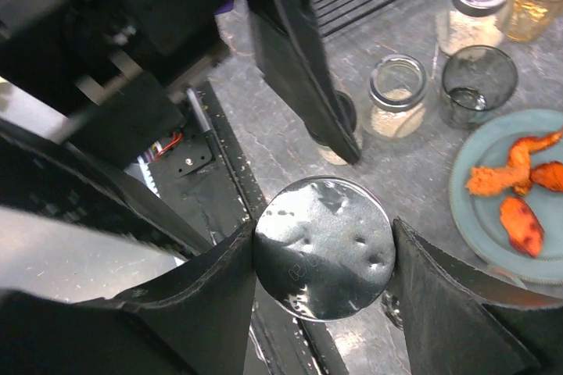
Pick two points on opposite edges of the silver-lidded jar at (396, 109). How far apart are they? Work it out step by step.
Actual span ≈ 11.0 cm
Edges: (392, 139), (405, 55)
Span in pixels = sqrt((405 - 392)^2 + (139 - 55)^2) = 85 px
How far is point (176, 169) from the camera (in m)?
0.52
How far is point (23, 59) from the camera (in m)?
0.10
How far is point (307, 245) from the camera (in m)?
0.13
